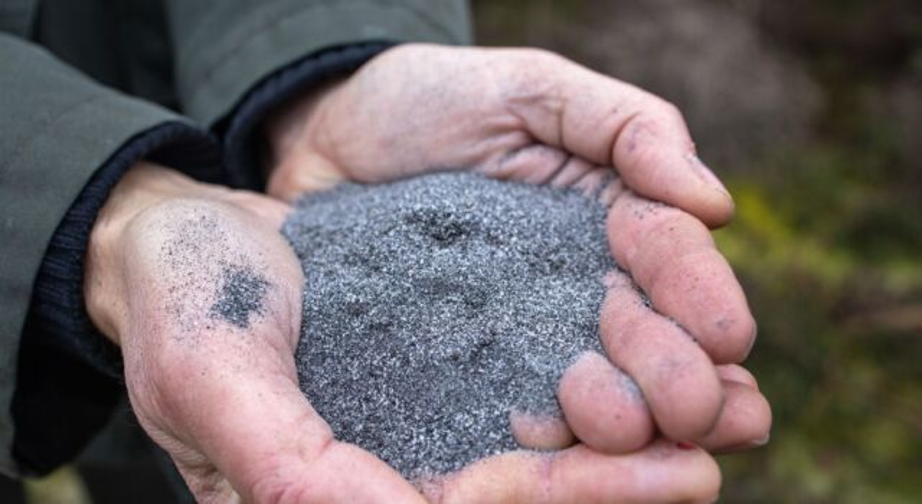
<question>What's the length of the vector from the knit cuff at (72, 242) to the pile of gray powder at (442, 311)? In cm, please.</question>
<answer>approx. 10.6 centimeters</answer>
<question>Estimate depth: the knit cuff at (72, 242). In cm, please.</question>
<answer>approx. 37.6 centimeters</answer>
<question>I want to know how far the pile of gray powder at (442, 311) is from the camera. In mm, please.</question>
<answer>approx. 354 millimeters</answer>
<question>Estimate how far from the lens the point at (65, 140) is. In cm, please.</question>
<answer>approx. 38.5 centimeters</answer>
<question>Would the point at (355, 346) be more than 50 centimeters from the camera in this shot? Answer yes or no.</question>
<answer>no</answer>
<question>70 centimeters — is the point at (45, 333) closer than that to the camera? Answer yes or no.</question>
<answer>yes</answer>
